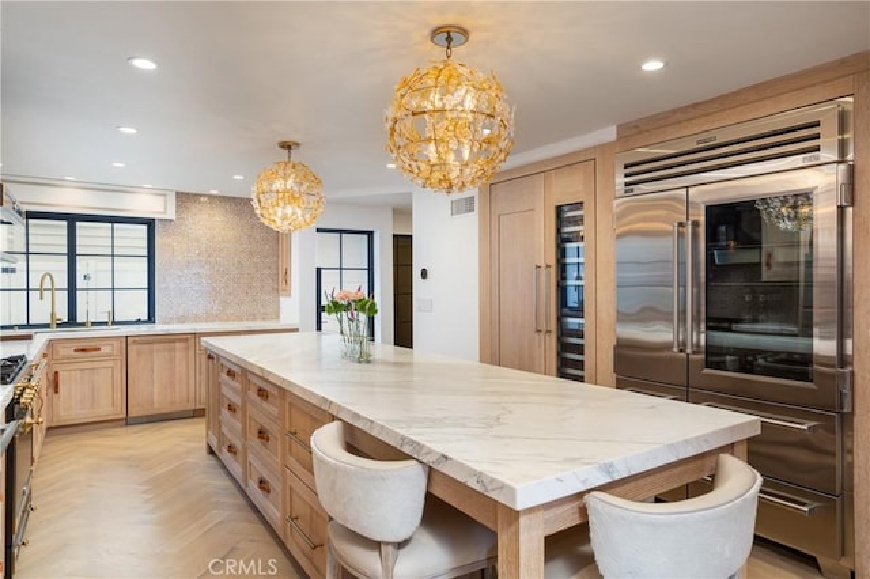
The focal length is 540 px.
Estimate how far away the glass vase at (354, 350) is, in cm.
295.3
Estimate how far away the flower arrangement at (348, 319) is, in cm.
295.1
